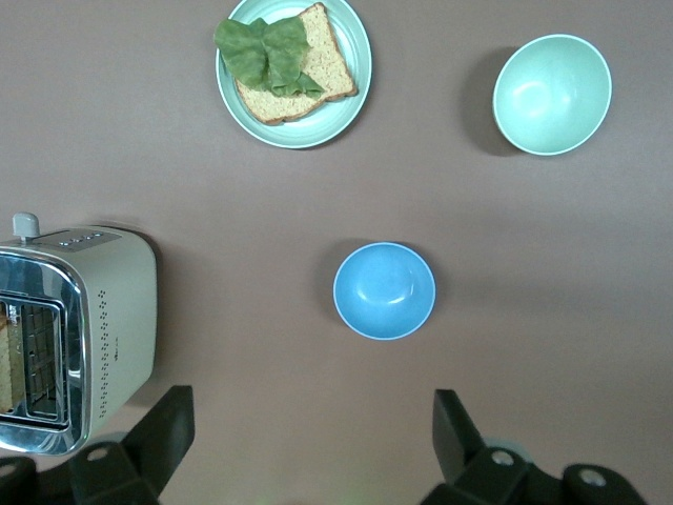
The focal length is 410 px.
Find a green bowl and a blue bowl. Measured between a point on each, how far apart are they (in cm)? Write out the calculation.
Green bowl: at (552, 94), depth: about 51.7 cm
Blue bowl: at (384, 283), depth: about 59.0 cm
Gap in the image plane: about 32.3 cm
Depth gap = 59.0 - 51.7 = 7.3 cm
Total distance = sqrt(gap in the image plane^2 + depth gap^2) = sqrt(32.3^2 + 7.3^2) = 33.1 cm
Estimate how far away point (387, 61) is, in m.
0.53
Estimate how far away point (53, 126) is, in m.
0.57
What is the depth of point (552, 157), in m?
0.54
